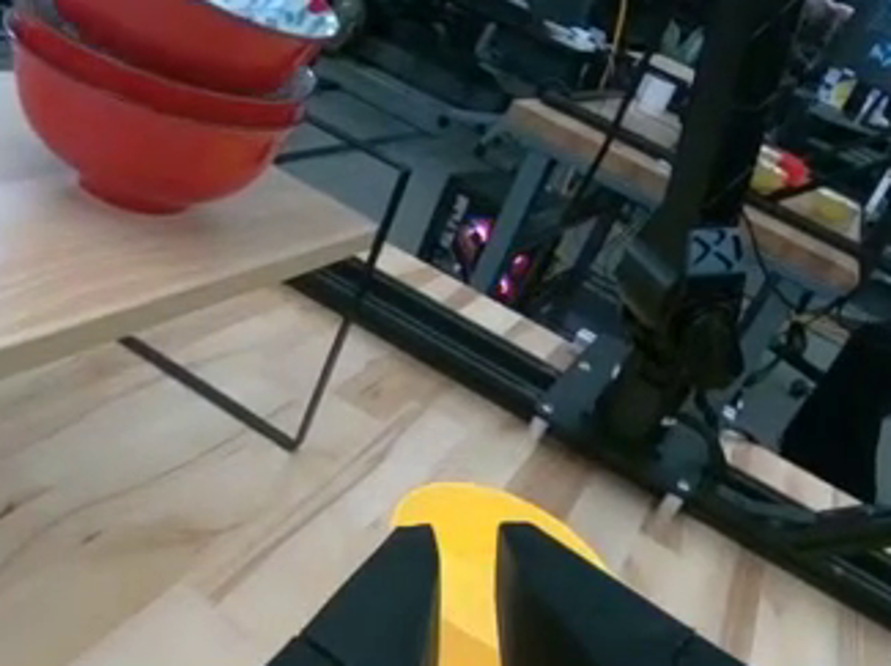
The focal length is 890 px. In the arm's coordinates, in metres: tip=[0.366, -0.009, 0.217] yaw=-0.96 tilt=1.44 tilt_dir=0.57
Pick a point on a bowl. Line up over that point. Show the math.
Bowl: at (206, 12)
Where the gripper would land: below the image
Offset right in the image ≈ -0.086 m
Offset up in the image ≈ 0.241 m
Image right, in the arm's axes = (cos(yaw), sin(yaw)) = (cos(-0.96), sin(-0.96)) = (0.574, -0.819)
Image up, in the arm's axes = (-sin(yaw), cos(yaw)) = (0.819, 0.574)
Move = offset right × image right + offset up × image up = -0.086 × (0.574, -0.819) + 0.241 × (0.819, 0.574) = (0.148, 0.209) m
Target = tip + move = (0.366, -0.009) + (0.148, 0.209) = (0.514, 0.200) m
Distance to move = √(0.148² + 0.209²) = 0.256 m
Already lined up (within 0.02 m)? 0.256 ≥ 0.02, so no
